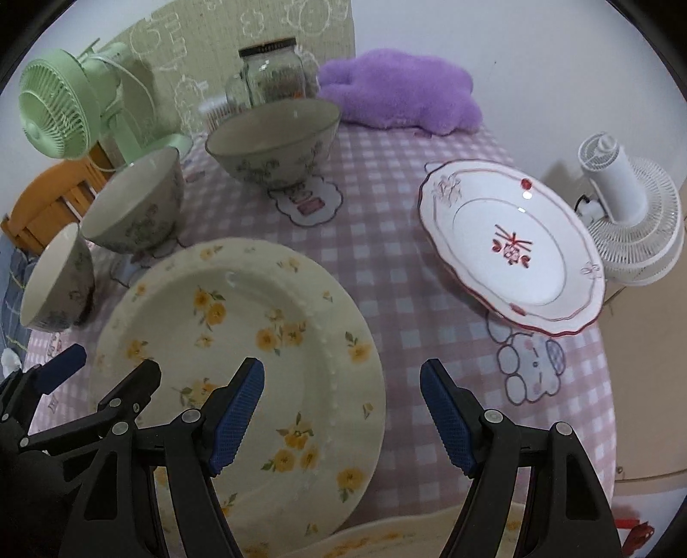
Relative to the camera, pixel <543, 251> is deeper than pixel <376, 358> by 58 mm.
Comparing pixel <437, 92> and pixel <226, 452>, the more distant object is pixel <437, 92>.
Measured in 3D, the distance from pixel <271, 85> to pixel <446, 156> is 228 mm.
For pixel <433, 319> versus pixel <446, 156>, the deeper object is pixel <446, 156>.
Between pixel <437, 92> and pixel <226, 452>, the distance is 385 mm.
